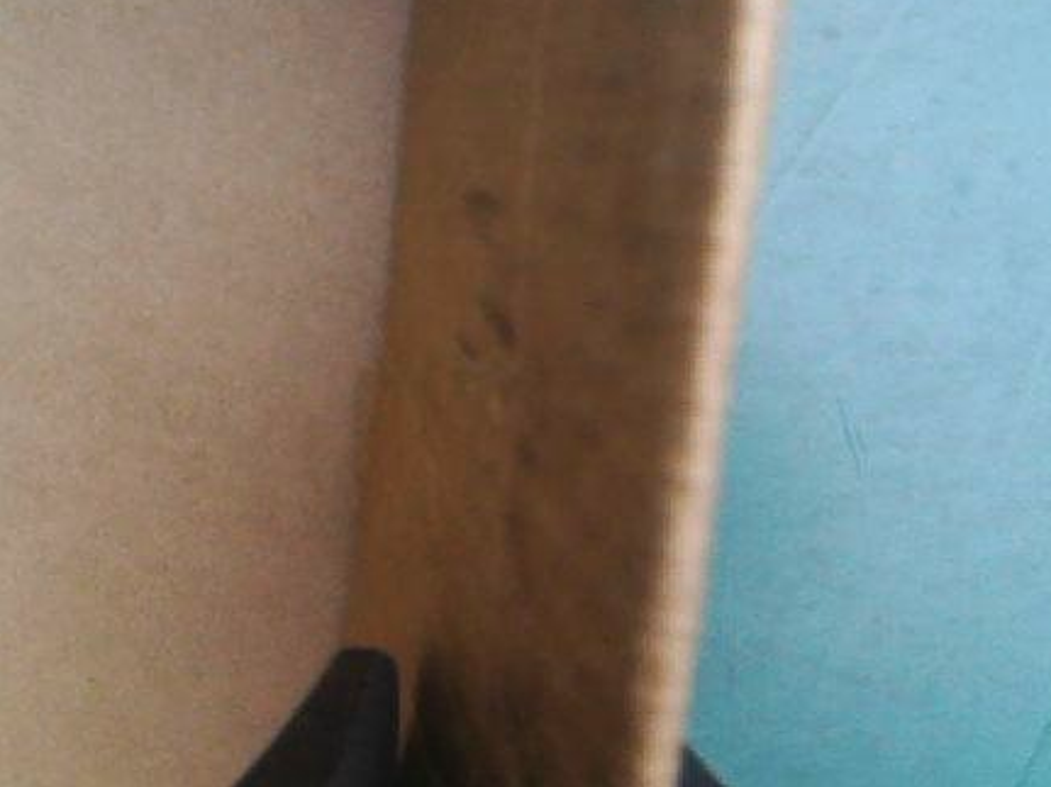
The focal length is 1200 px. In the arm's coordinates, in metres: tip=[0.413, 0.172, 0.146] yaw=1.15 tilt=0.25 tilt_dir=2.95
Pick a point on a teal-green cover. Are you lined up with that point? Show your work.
Teal-green cover: at (979, 381)
Spot straight below the gripper: (494, 581)
Offset right in the image ~ 0.072 m
Offset up in the image ~ 0.032 m
Image right, in the arm's axes = (cos(yaw), sin(yaw)) = (cos(1.15), sin(1.15)) = (0.408, 0.913)
Image up, in the arm's axes = (-sin(yaw), cos(yaw)) = (-0.913, 0.408)
Move = offset right * image right + offset up * image up = 0.072 * (0.408, 0.913) + 0.032 * (-0.913, 0.408) = (0.000, 0.079) m
Target = tip + move = (0.413, 0.172) + (0.000, 0.079) = (0.413, 0.251) m
Distance to move = sqrt(0.000**2 + 0.079**2) = 0.079 m
Lined up (within 0.02 m)? 0.079 >= 0.02, so no
